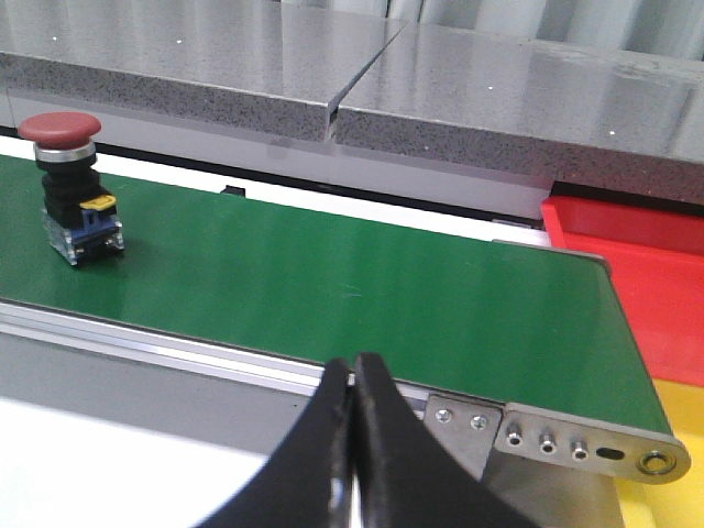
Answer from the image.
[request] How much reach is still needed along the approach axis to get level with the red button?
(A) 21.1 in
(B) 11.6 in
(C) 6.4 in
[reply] C
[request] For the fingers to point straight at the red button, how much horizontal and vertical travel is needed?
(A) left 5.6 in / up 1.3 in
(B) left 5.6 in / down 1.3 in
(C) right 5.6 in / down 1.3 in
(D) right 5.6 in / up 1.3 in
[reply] A
